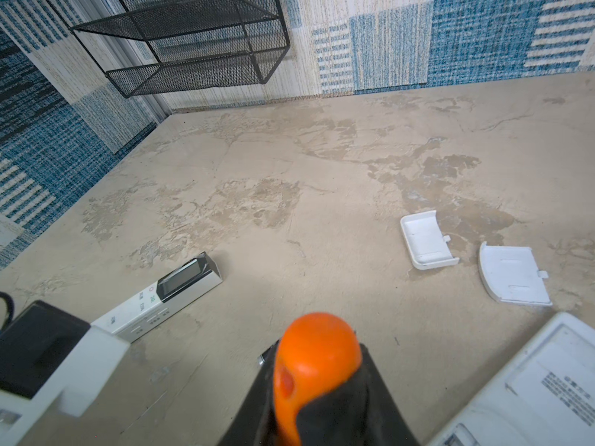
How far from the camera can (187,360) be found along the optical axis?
0.232m

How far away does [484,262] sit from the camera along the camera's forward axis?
200 millimetres

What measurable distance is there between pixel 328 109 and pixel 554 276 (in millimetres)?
377

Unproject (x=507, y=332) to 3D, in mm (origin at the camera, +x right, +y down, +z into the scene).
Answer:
(152, 74, 172)

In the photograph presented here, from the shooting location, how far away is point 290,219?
11.93 inches

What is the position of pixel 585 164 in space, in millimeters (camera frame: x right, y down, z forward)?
(294, -57, 233)

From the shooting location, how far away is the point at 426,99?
0.380 metres

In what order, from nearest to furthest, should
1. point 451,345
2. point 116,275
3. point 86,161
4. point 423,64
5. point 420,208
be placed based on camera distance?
point 451,345, point 420,208, point 116,275, point 423,64, point 86,161

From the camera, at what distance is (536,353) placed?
14.7 centimetres

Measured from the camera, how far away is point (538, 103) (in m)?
0.305

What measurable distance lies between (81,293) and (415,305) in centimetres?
37.8

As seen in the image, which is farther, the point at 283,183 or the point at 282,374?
the point at 283,183

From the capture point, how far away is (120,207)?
0.426 metres

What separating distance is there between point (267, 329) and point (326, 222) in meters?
0.121

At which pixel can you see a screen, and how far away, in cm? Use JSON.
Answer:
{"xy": [182, 276], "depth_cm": 26.1}

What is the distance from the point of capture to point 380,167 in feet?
1.035

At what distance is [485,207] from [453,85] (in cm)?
25.2

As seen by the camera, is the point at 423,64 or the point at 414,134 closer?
the point at 414,134
